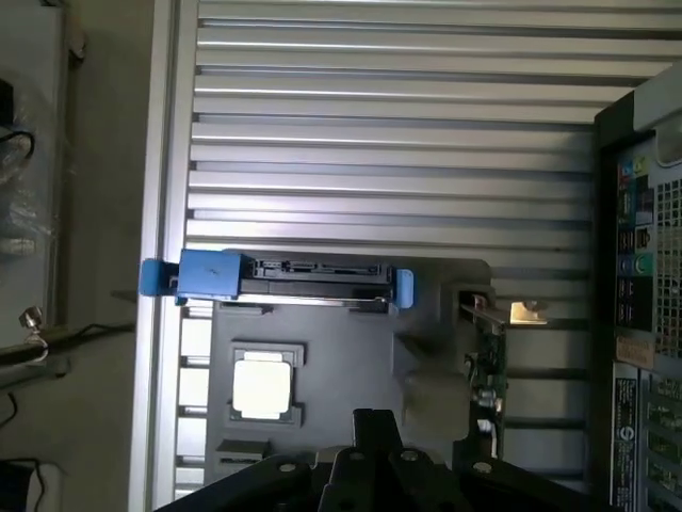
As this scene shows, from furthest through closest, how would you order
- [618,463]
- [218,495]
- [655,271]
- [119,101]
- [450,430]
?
[119,101]
[618,463]
[655,271]
[450,430]
[218,495]

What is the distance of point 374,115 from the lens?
13.57 inches

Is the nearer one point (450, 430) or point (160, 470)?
point (450, 430)

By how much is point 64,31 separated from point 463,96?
122.3 centimetres

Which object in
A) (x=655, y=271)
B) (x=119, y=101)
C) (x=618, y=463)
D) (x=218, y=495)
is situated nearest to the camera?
(x=218, y=495)

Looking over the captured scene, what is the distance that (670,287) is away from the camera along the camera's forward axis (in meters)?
0.26

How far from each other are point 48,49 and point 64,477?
1.16m

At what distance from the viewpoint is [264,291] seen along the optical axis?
182mm

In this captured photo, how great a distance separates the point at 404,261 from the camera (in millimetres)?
335

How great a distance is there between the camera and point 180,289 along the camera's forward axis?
0.579ft

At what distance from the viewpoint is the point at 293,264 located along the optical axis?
0.18 metres

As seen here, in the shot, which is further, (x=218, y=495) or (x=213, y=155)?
(x=213, y=155)

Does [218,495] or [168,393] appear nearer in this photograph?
[218,495]

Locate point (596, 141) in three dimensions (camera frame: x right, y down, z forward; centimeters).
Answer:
(20.2, -9.5, 32.8)

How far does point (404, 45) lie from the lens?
34.5 cm

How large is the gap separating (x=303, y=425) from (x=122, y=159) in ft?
3.71

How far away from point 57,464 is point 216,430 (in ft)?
3.87

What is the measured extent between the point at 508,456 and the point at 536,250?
0.546ft

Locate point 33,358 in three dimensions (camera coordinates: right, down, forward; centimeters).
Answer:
(-30.3, 9.7, 40.9)

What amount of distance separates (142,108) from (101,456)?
99.4 cm

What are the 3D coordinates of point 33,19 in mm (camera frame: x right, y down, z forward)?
(-790, -622, 1071)

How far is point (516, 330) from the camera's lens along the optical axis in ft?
1.10

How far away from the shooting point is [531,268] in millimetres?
338
